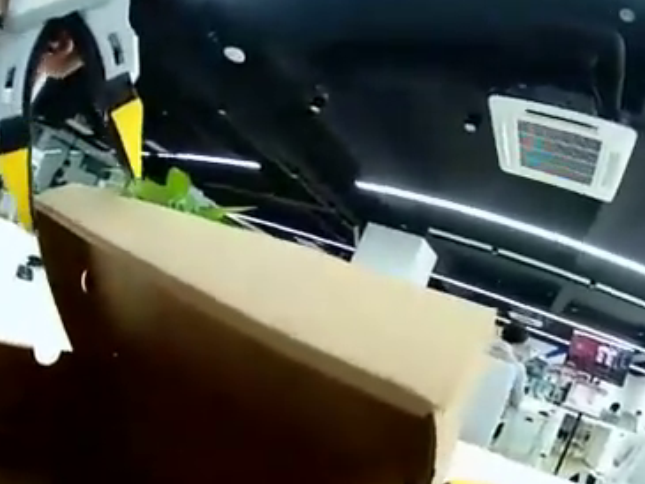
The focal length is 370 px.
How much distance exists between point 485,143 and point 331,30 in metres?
1.494

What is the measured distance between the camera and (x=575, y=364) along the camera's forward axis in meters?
2.483

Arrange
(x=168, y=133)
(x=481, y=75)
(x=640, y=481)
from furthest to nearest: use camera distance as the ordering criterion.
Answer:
1. (x=168, y=133)
2. (x=481, y=75)
3. (x=640, y=481)

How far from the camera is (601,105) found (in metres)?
1.702

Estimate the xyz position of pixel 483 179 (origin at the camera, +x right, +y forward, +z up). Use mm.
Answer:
(1430, 3170, 618)

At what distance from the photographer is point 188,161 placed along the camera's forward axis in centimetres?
592.4

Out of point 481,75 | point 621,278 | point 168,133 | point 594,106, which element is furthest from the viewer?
point 168,133

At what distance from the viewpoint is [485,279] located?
4.914 m

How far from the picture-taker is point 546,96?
1939 millimetres

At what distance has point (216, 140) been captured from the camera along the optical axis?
16.166ft

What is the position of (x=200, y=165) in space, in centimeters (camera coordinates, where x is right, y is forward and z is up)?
(-202.4, 582.3, 129.8)

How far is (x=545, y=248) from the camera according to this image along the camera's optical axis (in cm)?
363.3

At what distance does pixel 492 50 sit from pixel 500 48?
0.198ft

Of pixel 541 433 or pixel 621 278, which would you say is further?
pixel 621 278

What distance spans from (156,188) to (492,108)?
7.217 feet

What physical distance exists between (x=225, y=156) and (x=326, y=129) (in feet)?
6.926

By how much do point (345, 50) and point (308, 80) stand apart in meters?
0.617

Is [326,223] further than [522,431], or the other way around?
[326,223]

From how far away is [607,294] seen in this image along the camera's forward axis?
3562 millimetres

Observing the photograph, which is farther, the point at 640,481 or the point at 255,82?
the point at 255,82

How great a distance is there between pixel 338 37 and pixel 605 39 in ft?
5.795

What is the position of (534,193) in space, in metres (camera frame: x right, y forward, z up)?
(1.826, 2.908, 0.499)

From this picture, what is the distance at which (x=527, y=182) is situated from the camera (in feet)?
9.359
